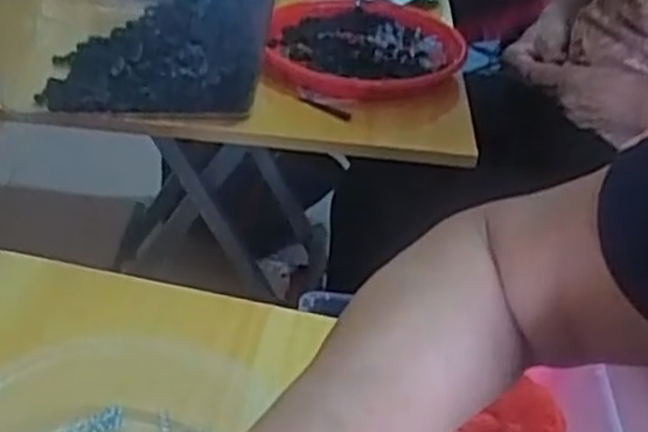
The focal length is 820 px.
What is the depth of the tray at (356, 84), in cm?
99.0
